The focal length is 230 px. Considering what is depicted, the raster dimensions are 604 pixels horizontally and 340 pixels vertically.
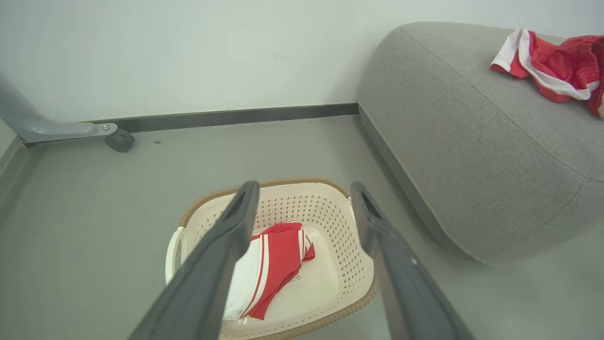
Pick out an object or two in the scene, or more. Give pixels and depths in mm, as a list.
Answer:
- grey floor (94, 212): 477 mm
- large grey woven-fabric sofa (471, 141): 377 mm

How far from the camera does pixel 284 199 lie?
1.473ft

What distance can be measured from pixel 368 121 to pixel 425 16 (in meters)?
0.315

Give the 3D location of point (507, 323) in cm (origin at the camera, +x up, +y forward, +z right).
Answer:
(-29.2, 43.5, 41.5)

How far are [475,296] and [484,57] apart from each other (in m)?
0.482

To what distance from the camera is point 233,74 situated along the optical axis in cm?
58.6

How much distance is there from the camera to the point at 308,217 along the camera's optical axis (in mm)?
503

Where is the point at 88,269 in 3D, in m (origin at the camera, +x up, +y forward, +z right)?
(-0.170, 0.409, -0.409)

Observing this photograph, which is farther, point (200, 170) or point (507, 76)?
point (200, 170)

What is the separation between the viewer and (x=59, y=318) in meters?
0.355

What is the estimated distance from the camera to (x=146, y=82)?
1.770 ft

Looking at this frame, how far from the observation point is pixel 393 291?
0.064 metres

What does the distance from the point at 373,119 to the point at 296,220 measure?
34.6 centimetres

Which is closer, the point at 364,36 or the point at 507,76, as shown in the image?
the point at 507,76

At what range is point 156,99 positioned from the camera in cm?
57.8

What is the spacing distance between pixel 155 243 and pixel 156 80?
1.273 ft

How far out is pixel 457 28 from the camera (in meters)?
0.494

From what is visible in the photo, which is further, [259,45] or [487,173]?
[259,45]
